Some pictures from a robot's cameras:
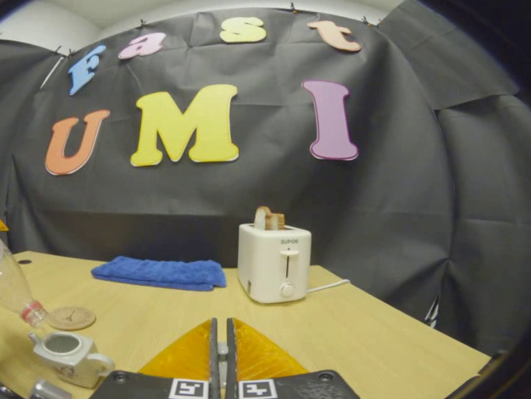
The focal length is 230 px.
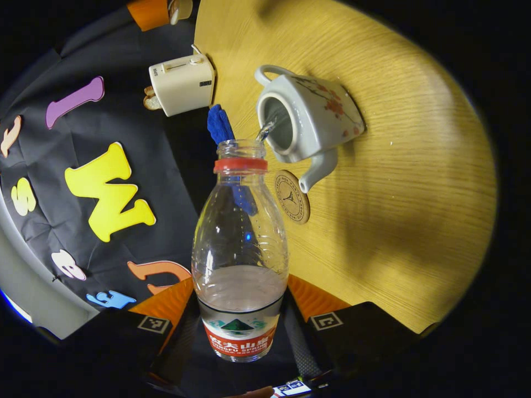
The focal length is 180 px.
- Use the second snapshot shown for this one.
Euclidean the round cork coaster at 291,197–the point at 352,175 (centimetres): 16.5
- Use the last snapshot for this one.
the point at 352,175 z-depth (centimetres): 17.4
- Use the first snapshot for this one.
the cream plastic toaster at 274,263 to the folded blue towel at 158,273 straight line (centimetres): 34.0
